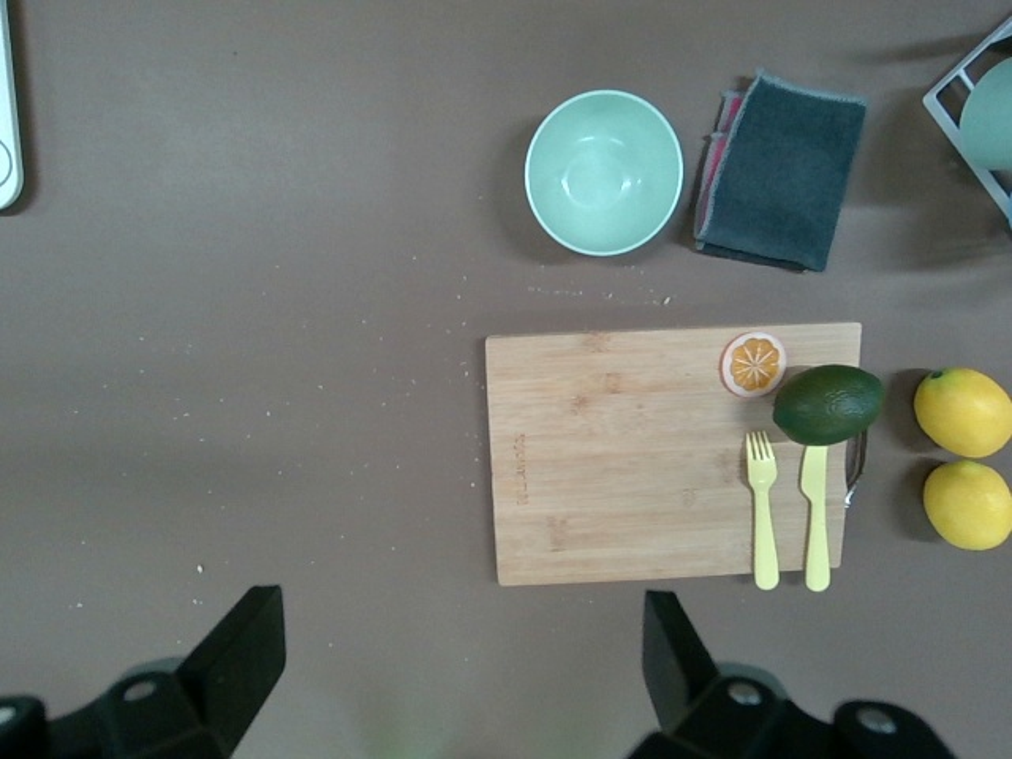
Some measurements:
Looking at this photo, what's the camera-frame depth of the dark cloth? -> From the viewpoint of this photo, the dark cloth is 49.5 centimetres away.
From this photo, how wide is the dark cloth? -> Measured across, the dark cloth comes to 11.9 centimetres.
